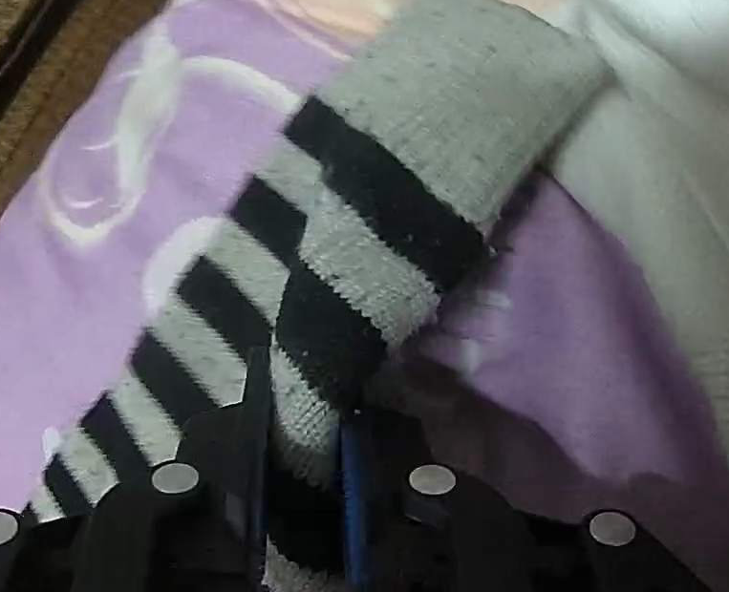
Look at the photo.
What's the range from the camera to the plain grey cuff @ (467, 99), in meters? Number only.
0.121

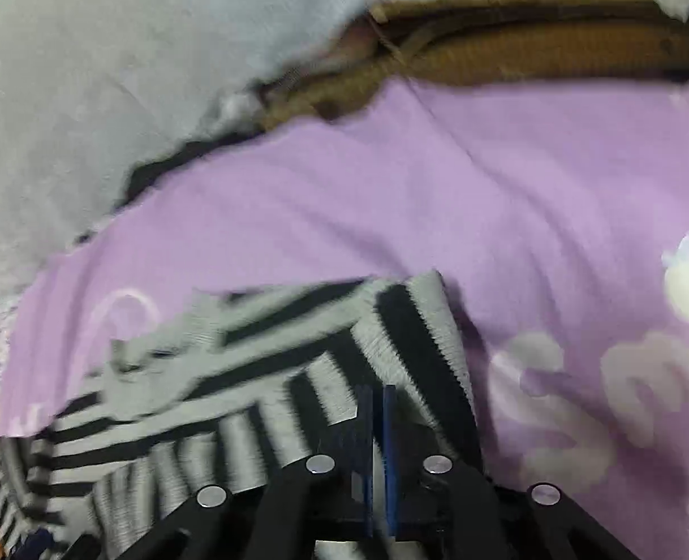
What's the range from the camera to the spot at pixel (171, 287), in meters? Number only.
0.277

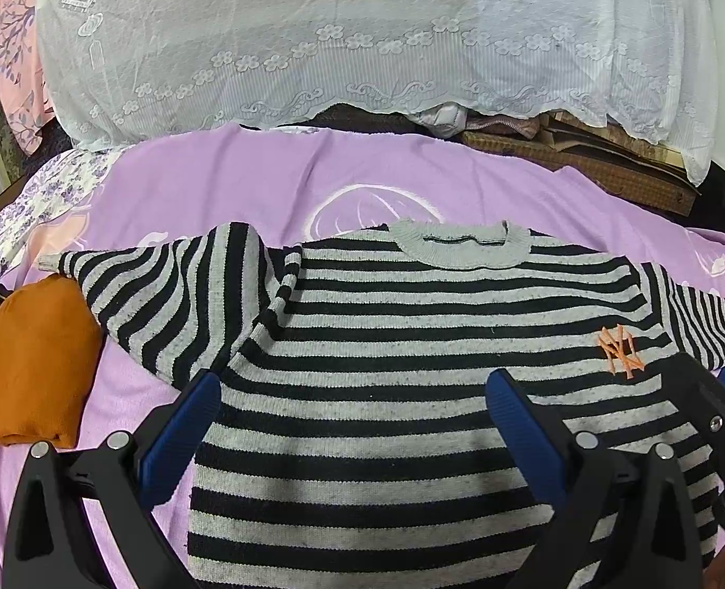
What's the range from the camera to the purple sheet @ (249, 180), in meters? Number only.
0.402

